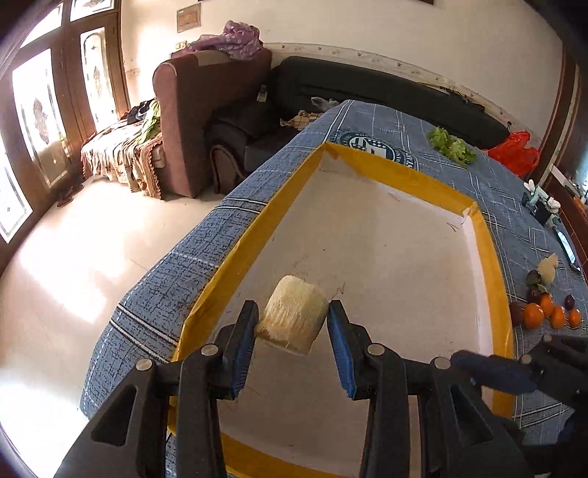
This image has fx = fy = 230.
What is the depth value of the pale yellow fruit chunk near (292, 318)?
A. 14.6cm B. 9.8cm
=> B.
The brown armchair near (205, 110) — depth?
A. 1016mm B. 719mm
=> A.
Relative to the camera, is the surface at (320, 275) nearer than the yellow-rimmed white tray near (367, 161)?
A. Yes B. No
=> A.
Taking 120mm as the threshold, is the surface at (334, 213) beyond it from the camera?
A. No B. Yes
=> B.
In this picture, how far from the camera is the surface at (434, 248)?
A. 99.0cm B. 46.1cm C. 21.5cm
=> C.
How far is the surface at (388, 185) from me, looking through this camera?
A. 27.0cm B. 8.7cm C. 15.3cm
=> A.
